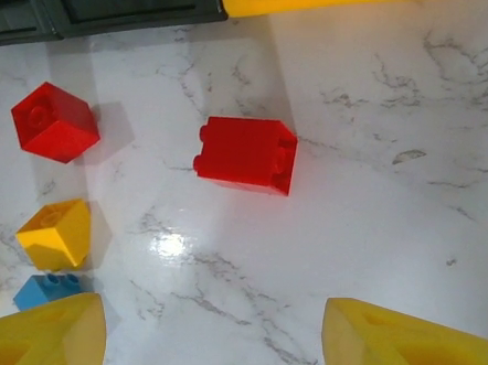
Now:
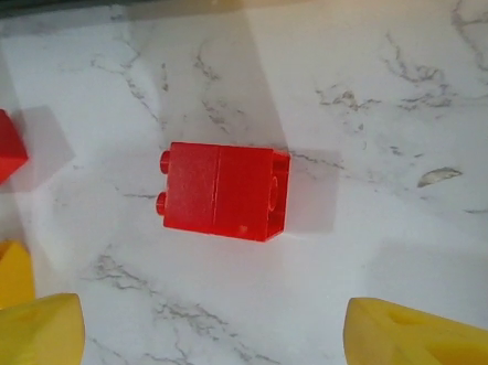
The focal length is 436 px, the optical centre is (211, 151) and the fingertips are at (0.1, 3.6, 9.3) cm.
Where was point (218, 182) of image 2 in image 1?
[240, 145]
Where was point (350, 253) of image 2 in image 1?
[338, 212]
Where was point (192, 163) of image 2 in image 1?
[222, 132]
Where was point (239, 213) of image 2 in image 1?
[252, 166]
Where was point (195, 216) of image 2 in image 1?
[221, 170]
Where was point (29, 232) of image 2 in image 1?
[92, 195]
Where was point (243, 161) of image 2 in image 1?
[259, 130]
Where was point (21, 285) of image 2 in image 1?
[81, 233]
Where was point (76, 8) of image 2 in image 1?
[151, 28]
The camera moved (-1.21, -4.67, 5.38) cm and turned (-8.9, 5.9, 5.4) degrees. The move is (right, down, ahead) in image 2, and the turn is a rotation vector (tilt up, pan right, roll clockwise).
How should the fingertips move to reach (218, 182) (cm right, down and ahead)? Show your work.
Same point in image 1: (240, 145)
Lens distortion: small
Without the rotation = (240, 145) rotated by (8.9, -5.9, -5.4) degrees = (191, 76)
Disparity in y = 76 − 182 = -106 px
Pixels from centre = 76 − 151 = -75 px
Depth = (focal length × move down − pixels from centre × move ahead) / disparity = (436 × (-4.67) − (-75) × 5.38) / (-106) = (-2036.12 − (-403.5)) / (-106) = -1632.62 / (-106) = 15.4 cm
Right of the camera = (x − centre x) × depth / focal length = (218 − 211) × 15.4 / 436 = 0.2 cm
Down from the camera = (y − centre y) × depth / focal length = (182 − 151) × 15.4 / 436 = 1.1 cm
From the fingertips = (right, down, depth) − fingertips = (0.2, 1.1, 15.4) − (0.1, 3.6, 9.3) = (0.1, -2.5, 6.1) cm
Is that point where the fingertips would close? no
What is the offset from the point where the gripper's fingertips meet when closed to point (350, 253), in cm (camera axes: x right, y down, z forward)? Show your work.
Same point in image 1: (338, 212)
Lens distortion: small
Without the rotation = (338, 212) rotated by (8.9, -5.9, -5.4) degrees = (292, 134)
Disparity in y = 134 − 253 = -119 px
Pixels from centre = 134 − 151 = -17 px
Depth = (focal length × move down − pixels from centre × move ahead) / disparity = (436 × (-4.67) − (-17) × 5.38) / (-119) = (-2036.12 − (-91.46)) / (-119) = -1944.66 / (-119) = 16.3 cm
Right of the camera = (x − centre x) × depth / focal length = (350 − 211) × 16.3 / 436 = 5.2 cm
Down from the camera = (y − centre y) × depth / focal length = (253 − 151) × 16.3 / 436 = 3.8 cm
From the fingertips = (right, down, depth) − fingertips = (5.2, 3.8, 16.3) − (0.1, 3.6, 9.3) = (5.1, 0.2, 7.0) cm
Is that point where the fingertips would close? no
